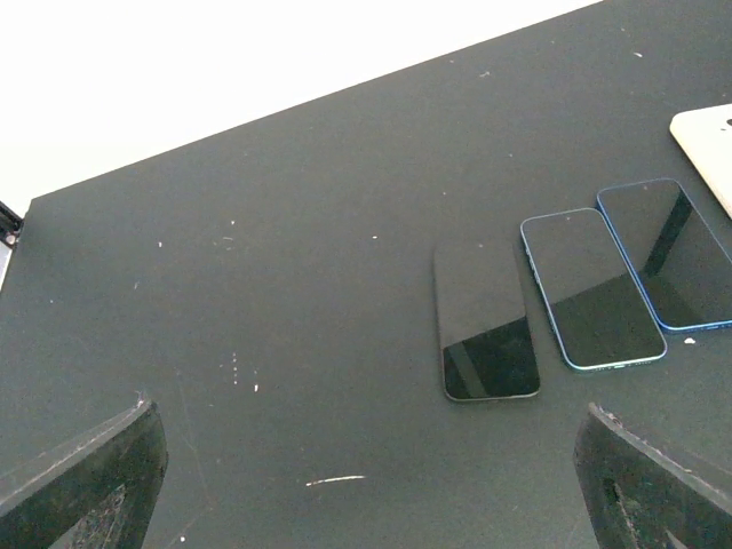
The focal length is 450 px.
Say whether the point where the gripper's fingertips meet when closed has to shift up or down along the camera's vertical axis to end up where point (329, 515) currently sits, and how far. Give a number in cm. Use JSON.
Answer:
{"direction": "down", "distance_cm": 12.7}

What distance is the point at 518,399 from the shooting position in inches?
12.64

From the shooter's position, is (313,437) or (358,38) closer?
(313,437)

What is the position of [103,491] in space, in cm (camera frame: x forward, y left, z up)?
(7.5, 4.4, -3.6)

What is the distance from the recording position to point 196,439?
35.1cm

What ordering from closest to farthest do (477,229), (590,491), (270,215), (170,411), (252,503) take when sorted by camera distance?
(590,491) → (252,503) → (170,411) → (477,229) → (270,215)

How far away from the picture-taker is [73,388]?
1.320 feet

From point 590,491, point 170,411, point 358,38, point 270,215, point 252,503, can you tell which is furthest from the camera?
point 358,38

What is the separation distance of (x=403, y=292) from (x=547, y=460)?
0.17 metres

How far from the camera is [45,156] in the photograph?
56.3 cm

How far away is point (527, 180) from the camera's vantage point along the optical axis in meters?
0.44

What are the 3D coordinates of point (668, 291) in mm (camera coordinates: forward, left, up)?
(340, -230, -10)

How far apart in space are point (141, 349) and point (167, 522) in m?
0.16

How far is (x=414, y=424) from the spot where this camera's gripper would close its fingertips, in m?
0.24

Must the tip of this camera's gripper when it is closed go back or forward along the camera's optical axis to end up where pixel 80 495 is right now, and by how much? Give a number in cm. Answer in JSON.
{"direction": "back", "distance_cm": 2.7}

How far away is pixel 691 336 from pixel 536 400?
0.404 feet

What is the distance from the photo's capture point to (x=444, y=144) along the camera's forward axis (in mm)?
497

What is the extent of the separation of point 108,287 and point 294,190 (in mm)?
222

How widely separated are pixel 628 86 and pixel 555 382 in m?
0.37

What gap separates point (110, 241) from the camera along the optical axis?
1.678ft

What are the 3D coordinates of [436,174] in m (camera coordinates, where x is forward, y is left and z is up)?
(0.472, -0.072, 0.108)

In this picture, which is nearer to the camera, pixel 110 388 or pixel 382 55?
pixel 110 388

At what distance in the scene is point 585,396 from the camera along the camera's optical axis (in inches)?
12.33

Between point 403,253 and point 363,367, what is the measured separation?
118 mm

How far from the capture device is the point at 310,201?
0.48 meters

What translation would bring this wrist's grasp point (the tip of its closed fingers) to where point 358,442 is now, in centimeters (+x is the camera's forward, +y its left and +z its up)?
(23.0, 0.7, -8.6)

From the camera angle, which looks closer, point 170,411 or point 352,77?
point 170,411
